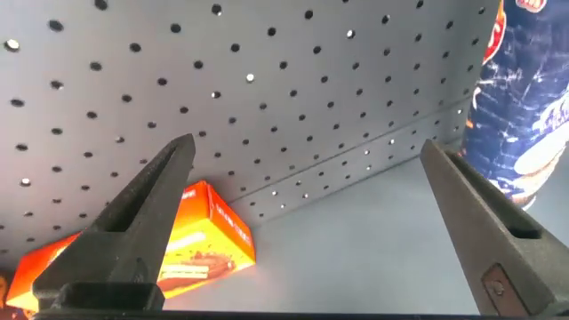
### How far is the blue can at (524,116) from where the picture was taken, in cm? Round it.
Approximately 17 centimeters.

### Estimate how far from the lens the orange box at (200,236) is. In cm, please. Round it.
Roughly 23 centimeters from the viewpoint.

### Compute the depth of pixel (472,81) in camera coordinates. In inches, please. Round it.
The depth is 10 inches.

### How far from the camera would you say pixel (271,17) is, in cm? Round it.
It's 17 centimeters away.

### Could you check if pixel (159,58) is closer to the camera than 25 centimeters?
Yep

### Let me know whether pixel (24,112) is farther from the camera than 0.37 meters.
Nope

